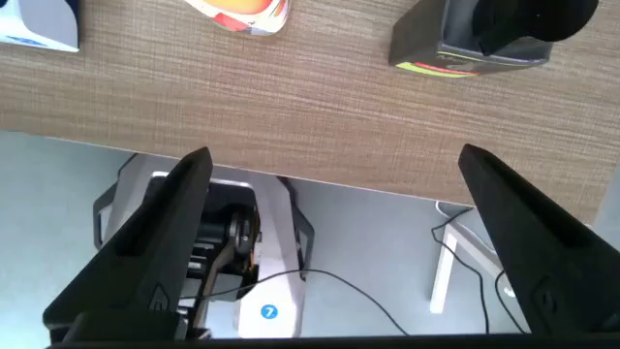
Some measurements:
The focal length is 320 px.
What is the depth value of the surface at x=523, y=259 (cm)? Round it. Approx. 9 cm
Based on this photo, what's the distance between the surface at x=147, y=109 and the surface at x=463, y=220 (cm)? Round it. Approx. 109 cm
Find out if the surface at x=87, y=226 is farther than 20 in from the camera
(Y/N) Y
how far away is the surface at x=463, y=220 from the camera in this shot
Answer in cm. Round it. Approx. 109 cm
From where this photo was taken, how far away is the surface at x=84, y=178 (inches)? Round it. Approx. 39 in
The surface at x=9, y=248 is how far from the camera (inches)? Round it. Approx. 40 in
